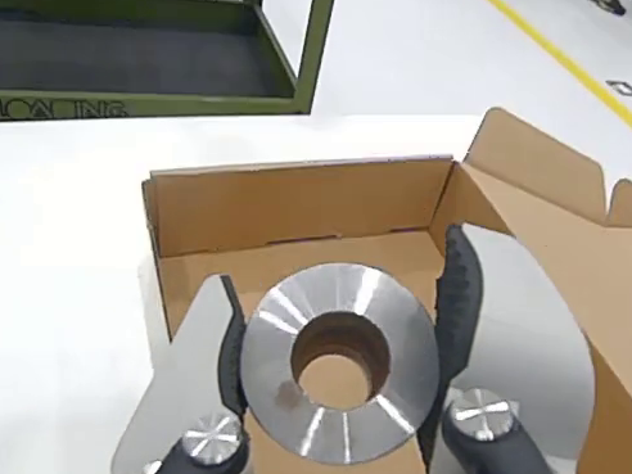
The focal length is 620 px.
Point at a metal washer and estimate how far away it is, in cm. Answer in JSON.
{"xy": [316, 294], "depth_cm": 11.7}
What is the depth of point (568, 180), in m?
0.516
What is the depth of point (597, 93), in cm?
225.5
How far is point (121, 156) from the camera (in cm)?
47.9
